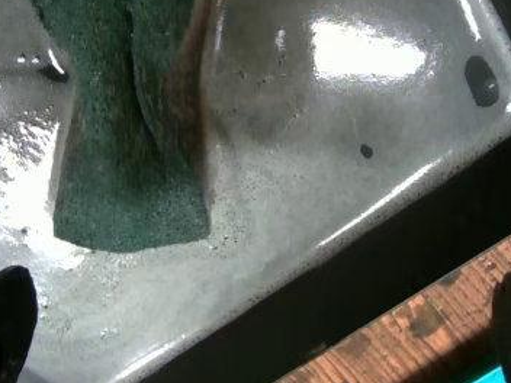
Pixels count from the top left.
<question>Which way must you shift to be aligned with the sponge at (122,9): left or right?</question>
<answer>Left.</answer>
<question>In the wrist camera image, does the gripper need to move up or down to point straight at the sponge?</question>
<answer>Up.</answer>
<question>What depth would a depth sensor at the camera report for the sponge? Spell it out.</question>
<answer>Thirteen centimetres.</answer>
